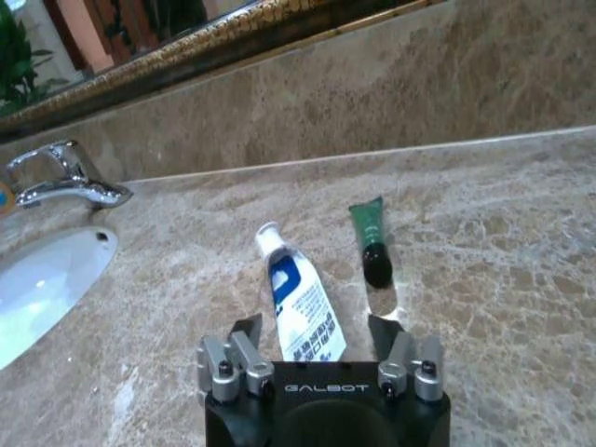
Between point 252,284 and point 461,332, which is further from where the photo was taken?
point 252,284

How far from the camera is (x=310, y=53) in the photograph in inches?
15.88

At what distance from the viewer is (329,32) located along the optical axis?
38.2cm

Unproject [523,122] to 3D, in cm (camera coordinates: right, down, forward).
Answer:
(24.9, -9.0, 33.4)

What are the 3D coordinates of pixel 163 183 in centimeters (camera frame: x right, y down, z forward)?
(-28.3, -7.2, 62.4)

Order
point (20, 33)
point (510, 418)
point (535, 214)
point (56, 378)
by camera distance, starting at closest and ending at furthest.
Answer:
1. point (510, 418)
2. point (535, 214)
3. point (56, 378)
4. point (20, 33)

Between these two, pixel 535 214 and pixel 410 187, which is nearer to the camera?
pixel 535 214

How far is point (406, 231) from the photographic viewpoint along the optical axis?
0.978 feet

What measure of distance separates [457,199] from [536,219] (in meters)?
0.067

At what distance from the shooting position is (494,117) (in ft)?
1.127

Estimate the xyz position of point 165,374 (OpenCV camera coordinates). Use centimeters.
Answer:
(-12.1, 9.7, 27.1)

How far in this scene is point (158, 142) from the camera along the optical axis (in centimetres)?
60.5

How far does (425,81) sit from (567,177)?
0.526ft

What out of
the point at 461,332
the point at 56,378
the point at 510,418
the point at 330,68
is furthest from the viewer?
the point at 330,68

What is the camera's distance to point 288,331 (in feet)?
0.819

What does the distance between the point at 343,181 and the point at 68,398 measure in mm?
347

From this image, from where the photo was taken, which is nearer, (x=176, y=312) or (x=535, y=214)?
(x=535, y=214)

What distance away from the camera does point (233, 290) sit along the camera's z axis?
1.054ft

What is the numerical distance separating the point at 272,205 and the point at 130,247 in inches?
9.35

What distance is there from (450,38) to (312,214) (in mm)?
212

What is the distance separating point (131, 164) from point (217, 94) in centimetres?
30.5

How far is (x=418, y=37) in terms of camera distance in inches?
13.49

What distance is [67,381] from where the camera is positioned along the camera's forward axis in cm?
30.6
